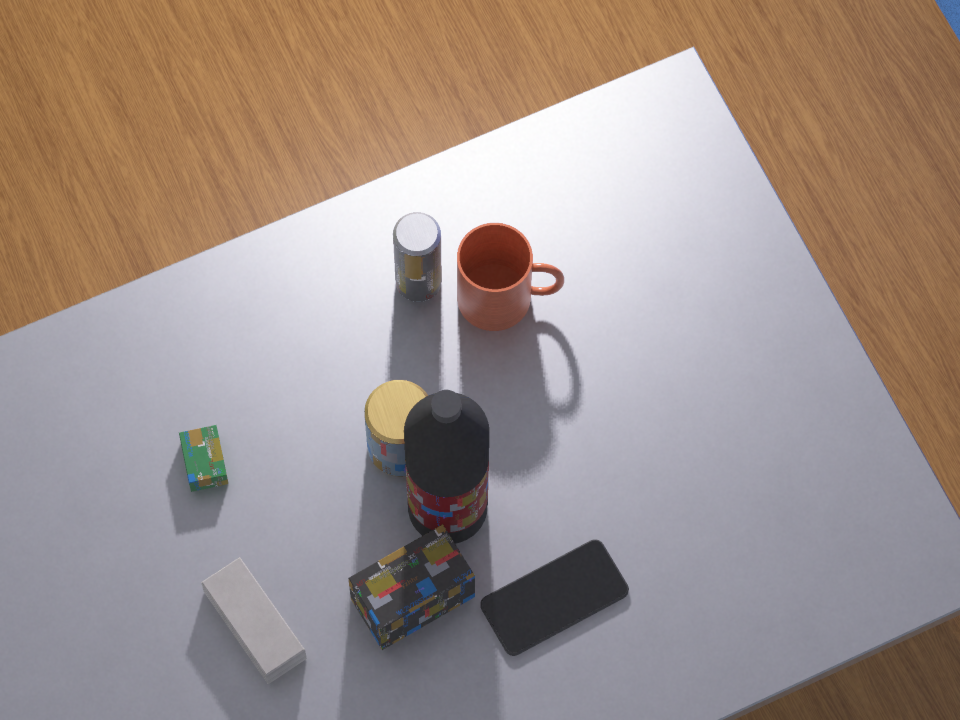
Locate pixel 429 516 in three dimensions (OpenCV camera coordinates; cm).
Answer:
(-5.4, 16.7, 295.4)

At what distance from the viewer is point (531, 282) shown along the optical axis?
3.090 metres

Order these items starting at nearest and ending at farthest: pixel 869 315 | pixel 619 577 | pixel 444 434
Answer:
pixel 444 434 → pixel 619 577 → pixel 869 315

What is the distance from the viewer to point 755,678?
297.2cm

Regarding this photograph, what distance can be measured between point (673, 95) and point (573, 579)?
0.609 meters

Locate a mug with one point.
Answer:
(498, 276)

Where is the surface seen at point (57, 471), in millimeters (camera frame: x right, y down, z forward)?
(-467, 123, 3057)

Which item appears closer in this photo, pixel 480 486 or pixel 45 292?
pixel 480 486

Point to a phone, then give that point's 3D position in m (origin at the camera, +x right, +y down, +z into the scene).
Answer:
(554, 597), at (0.081, 0.257, 2.997)

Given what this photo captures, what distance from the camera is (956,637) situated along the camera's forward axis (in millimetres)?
3661

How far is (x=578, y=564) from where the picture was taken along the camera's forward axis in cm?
301.1

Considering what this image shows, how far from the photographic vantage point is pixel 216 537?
302.9 centimetres

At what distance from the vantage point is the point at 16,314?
12.564 feet

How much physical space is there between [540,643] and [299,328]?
0.457 m

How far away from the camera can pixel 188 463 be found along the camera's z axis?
3.030m

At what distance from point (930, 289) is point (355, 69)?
877mm

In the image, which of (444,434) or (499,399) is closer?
(444,434)

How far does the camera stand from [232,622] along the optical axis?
2.954 m

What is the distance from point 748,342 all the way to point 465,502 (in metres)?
0.416
